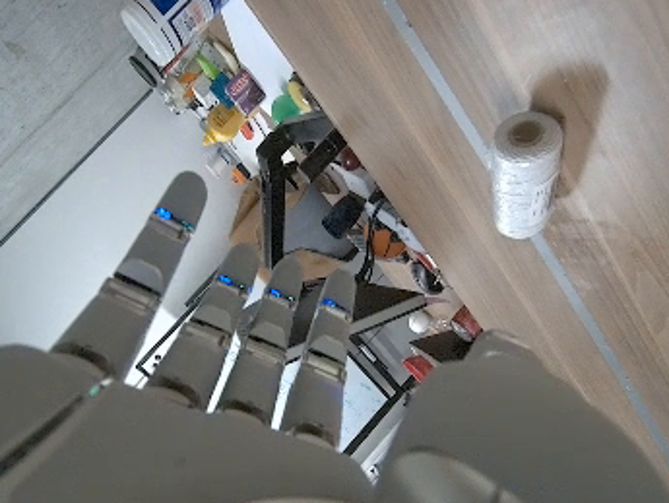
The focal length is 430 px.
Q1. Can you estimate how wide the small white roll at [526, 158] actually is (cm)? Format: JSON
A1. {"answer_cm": 4.8}

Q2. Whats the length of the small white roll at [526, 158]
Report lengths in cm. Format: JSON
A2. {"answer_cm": 10.2}

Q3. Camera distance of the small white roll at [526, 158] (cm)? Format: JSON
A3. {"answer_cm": 32.1}

